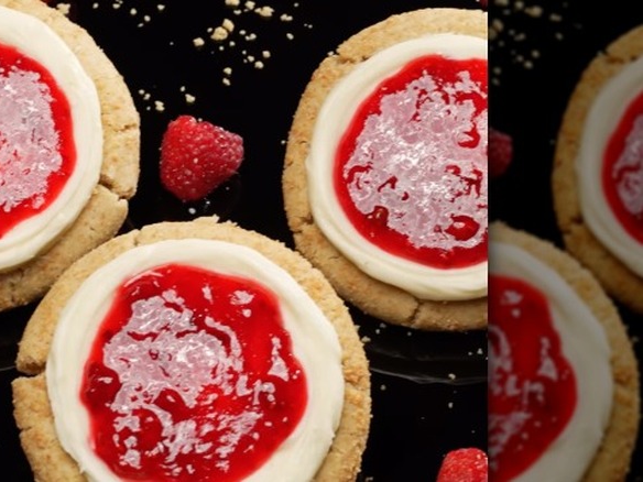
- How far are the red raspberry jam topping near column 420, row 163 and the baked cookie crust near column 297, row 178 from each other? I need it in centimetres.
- That's roughly 3.6 cm.
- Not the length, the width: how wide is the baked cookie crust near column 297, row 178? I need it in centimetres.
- 8.3 cm, roughly.
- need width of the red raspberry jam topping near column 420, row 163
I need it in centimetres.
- 5.8 cm or so.
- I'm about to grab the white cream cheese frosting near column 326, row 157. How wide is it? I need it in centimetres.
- I'd put it at 6.6 cm.
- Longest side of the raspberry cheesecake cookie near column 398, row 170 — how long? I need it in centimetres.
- Roughly 8.7 cm.
